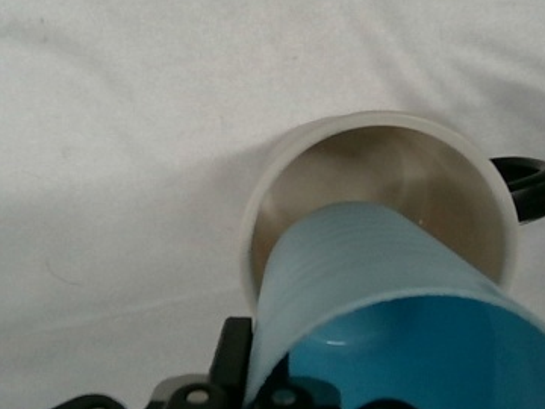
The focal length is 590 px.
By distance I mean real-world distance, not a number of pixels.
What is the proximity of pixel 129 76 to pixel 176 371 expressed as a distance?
0.468ft

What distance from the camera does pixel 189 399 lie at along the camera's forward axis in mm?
123

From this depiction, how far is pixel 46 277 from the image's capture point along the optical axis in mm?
283

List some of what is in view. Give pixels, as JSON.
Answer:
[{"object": "blue cup", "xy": [409, 294]}]

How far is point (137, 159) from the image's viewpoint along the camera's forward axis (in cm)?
27.5

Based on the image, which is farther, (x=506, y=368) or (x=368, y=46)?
(x=368, y=46)

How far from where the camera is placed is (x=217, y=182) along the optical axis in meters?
0.278

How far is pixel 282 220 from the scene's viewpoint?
27.4 cm

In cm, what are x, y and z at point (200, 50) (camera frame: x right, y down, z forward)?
(-3.3, -7.1, 26.7)

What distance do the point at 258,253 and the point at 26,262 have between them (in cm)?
12.0

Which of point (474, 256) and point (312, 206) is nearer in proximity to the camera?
point (474, 256)

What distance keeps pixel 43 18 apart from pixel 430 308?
20.7 centimetres

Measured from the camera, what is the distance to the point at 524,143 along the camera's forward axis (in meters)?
0.279

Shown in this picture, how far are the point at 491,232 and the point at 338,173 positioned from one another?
0.271 feet

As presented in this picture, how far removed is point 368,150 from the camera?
0.874 feet

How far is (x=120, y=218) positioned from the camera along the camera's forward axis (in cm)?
27.9

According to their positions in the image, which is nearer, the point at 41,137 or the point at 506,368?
the point at 506,368

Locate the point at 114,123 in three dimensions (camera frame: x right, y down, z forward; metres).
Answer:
(-0.073, -0.038, 0.272)
